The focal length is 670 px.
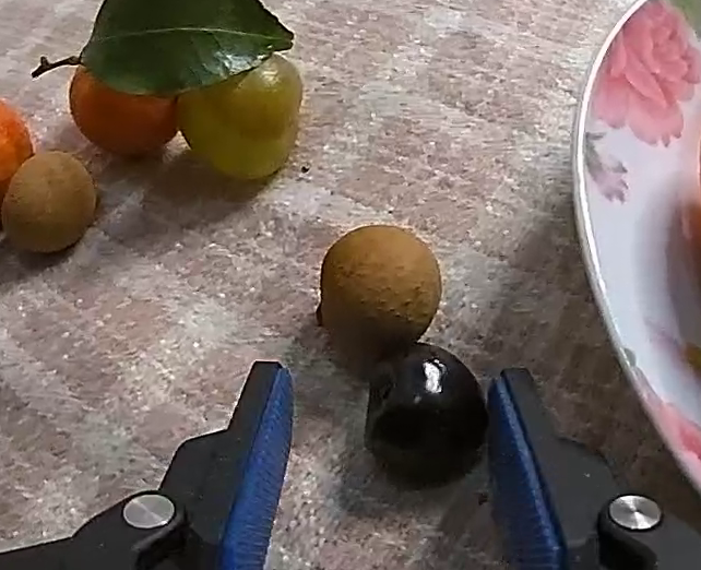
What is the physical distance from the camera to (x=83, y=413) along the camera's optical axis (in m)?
0.145

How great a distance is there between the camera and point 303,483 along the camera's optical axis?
5.11 inches

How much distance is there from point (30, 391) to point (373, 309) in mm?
88

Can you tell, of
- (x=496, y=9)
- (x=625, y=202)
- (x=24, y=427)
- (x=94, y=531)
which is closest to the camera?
(x=94, y=531)

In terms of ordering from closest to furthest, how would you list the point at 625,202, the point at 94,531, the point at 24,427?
the point at 94,531
the point at 625,202
the point at 24,427

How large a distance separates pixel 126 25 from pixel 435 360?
10.8 centimetres

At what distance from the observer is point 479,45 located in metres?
0.186

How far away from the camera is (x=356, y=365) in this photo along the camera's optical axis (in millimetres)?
142

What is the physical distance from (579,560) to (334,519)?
2.38 inches

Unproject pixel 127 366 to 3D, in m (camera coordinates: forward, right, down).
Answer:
(0.150, -0.052, 0.020)

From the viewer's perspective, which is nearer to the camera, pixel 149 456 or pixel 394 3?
pixel 149 456

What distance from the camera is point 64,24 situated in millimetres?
229

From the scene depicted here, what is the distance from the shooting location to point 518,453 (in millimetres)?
98

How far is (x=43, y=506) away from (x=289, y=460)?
5.8 cm

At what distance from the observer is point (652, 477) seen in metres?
0.120

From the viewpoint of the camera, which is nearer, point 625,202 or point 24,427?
point 625,202

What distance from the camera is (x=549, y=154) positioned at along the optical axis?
163mm

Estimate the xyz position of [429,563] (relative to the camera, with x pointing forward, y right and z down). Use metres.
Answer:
(0.118, 0.014, 0.052)

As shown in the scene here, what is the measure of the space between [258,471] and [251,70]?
0.102 m

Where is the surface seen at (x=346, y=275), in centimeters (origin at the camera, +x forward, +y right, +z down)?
(13.2, -0.1, -0.2)

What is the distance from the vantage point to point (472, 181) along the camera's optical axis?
0.163 m

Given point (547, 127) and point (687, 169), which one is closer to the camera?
point (687, 169)

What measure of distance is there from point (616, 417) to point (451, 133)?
85 millimetres
